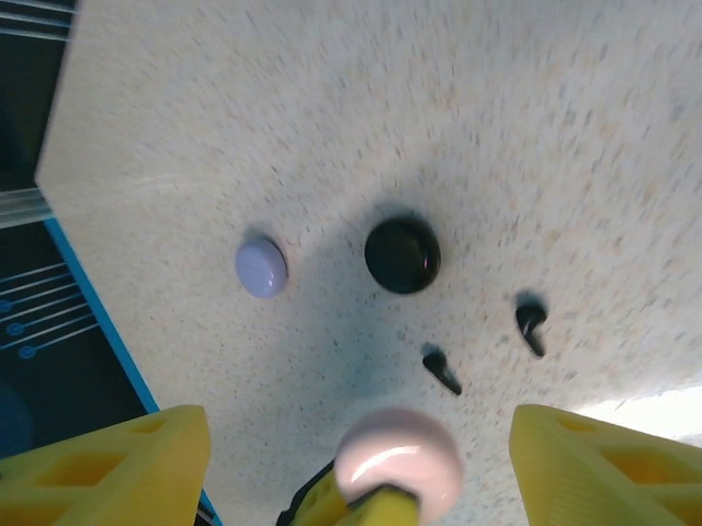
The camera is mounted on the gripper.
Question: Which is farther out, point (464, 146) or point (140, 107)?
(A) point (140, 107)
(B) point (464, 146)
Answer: (A) point (140, 107)

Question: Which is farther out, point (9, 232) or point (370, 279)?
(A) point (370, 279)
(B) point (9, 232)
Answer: (B) point (9, 232)

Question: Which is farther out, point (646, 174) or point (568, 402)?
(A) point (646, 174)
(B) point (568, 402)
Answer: (B) point (568, 402)

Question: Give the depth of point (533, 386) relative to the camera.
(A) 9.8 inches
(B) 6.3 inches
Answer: (A) 9.8 inches

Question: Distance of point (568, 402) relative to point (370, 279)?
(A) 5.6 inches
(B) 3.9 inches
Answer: (A) 5.6 inches

